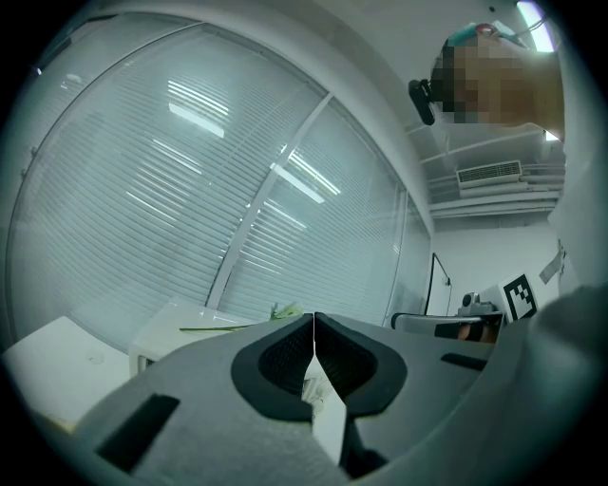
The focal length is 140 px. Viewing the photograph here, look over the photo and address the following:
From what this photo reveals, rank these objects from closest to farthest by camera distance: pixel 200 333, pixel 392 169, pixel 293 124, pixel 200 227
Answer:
pixel 200 333 → pixel 200 227 → pixel 293 124 → pixel 392 169

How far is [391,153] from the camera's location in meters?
1.058

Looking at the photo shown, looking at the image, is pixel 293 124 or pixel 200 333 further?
pixel 293 124

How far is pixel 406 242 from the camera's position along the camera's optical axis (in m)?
1.157

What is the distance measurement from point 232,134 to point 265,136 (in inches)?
5.21

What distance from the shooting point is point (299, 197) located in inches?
22.77

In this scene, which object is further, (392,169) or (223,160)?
(392,169)

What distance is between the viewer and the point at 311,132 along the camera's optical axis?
0.619m

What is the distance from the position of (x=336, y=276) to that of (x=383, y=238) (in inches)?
19.81

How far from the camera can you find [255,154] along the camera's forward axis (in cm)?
46.8

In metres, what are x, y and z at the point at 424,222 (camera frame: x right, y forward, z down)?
(1.437, 1.455, -0.258)

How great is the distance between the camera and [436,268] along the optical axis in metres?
0.869

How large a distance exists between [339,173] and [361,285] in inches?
25.30

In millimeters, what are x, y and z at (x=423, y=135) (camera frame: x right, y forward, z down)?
(1501, 1266, -1399)

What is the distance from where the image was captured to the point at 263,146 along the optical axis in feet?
1.588

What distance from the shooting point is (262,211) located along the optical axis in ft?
1.614

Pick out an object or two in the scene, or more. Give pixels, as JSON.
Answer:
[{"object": "flower sprig", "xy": [284, 310]}]

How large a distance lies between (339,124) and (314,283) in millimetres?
957
